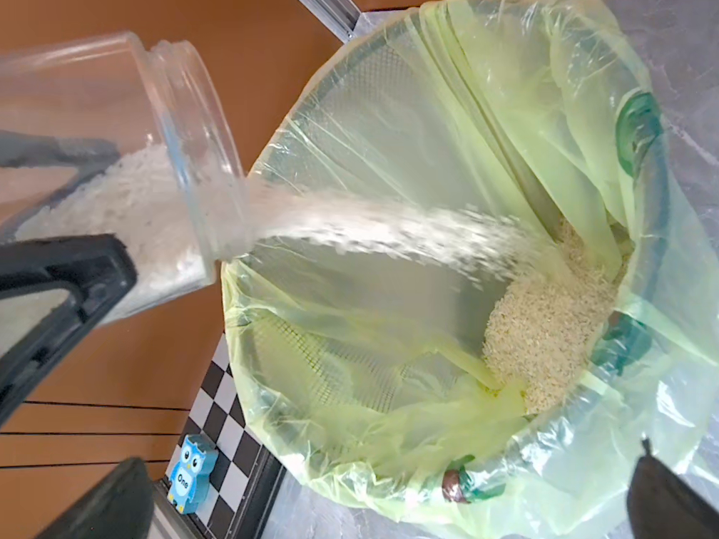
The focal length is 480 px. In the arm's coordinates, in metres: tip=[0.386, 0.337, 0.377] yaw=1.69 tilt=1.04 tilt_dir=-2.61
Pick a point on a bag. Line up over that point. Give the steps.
Bag: pixel (548, 311)
Spot straight below the gripper: (546, 475)
Error right in the picture ≈ -0.055 m
Error up in the picture ≈ 0.109 m
Picture right, in the arm's axes = (cos(yaw), sin(yaw)) = (cos(1.69), sin(1.69)) = (-0.119, 0.993)
Picture up, in the arm's axes = (-sin(yaw), cos(yaw)) = (-0.993, -0.119)
Move = error right × picture right + error up × picture up = -0.055 × (-0.119, 0.993) + 0.109 × (-0.993, -0.119) = (-0.102, -0.068) m
Goal = tip + move = (0.386, 0.337) + (-0.102, -0.068) = (0.284, 0.269) m
Length of the move = √((-0.102)² + (-0.068)²) = 0.123 m
Lined up before the move (within 0.02 m)? 0.123 ≥ 0.02, so no
